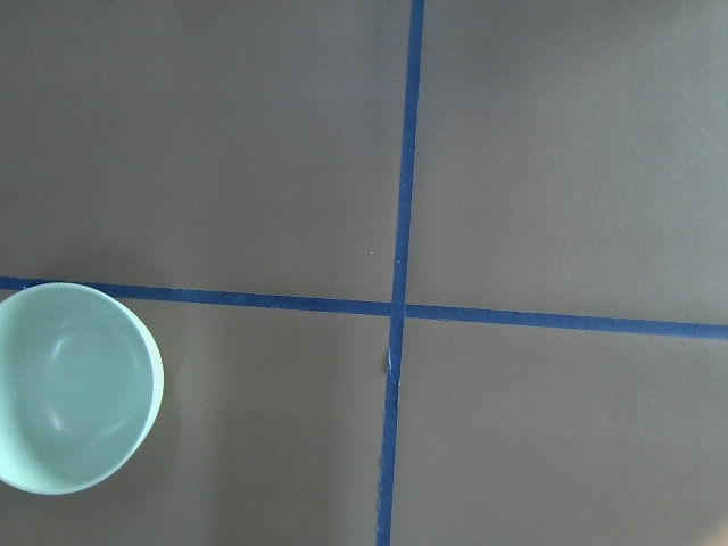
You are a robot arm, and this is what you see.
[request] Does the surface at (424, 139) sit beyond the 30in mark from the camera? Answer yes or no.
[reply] No.
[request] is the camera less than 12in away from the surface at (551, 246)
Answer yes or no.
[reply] No.
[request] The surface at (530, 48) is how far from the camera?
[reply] Around 15.9in.
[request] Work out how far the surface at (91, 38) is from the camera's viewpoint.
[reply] Around 16.6in.
